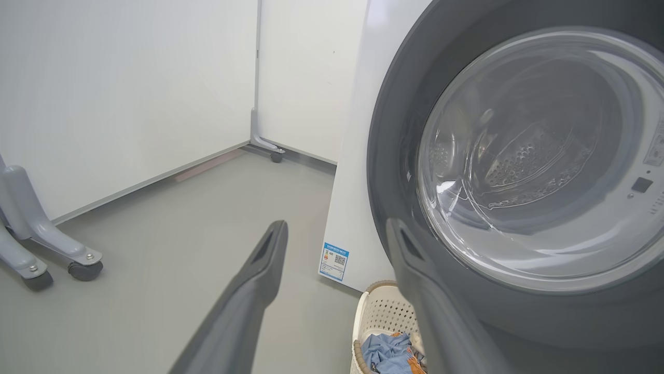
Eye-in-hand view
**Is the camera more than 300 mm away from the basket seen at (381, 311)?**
Yep

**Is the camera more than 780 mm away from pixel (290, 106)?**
Yep

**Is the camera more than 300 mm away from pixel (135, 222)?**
Yep

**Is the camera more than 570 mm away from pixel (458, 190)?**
Nope

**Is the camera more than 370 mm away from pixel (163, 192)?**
Yep

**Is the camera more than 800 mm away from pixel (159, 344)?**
Nope

